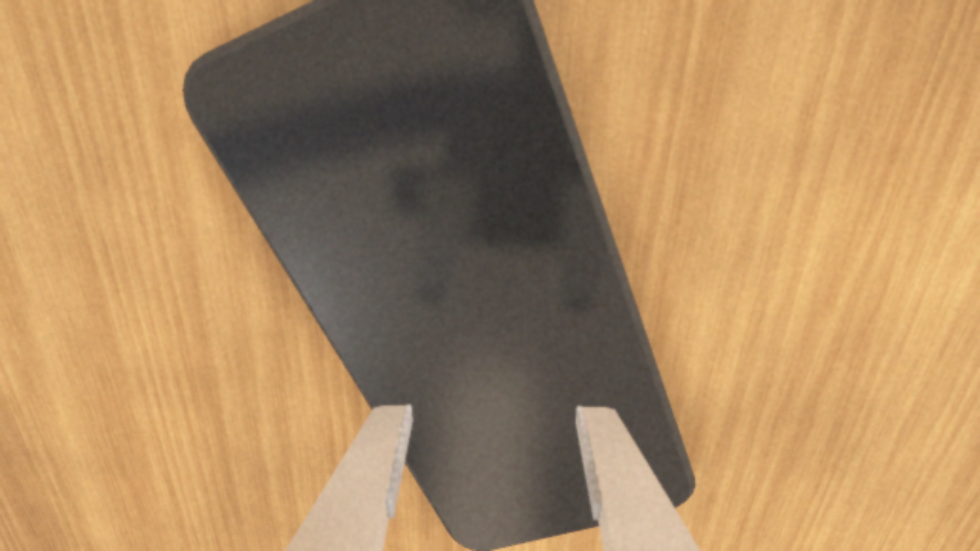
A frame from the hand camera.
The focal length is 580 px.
(1) Need the left-right offset of the phone @ (444, 244) wrt the fingertips. Give it in millimeters.
Solution: 11 millimetres to the left
(2) Is pixel (478, 343) within a radius of 10 millimetres around the gripper fingertips?
1. No
2. Yes
Solution: 1.
(3) Horizontal alignment with pixel (712, 42) requires moving which way, left or right?
1. left
2. right
Solution: 2.
(4) how much do i slide the jaws over and up or down so they're lined up on pixel (544, 447)
1. 13 millimetres to the right, then 31 millimetres down
2. 13 millimetres to the right, then 31 millimetres up
Solution: 1.
(5) To line the tool tip up with the phone @ (444, 244), do you move up or down in the image?
1. up
2. down
Solution: 1.
(6) Ignoring left-right and up-down, how far ahead of the fingers along the approach axis is the phone @ (444, 244)? Give it in millimeters.
Solution: 23 millimetres
(7) How far forward of the tool tip is pixel (544, 447), along the tool axis?
1. 42 millimetres
2. 23 millimetres
Solution: 2.
(8) To aim straight at pixel (712, 42), how far up or down in the end effector's frame should the gripper travel?
1. 68 millimetres up
2. 68 millimetres down
Solution: 1.
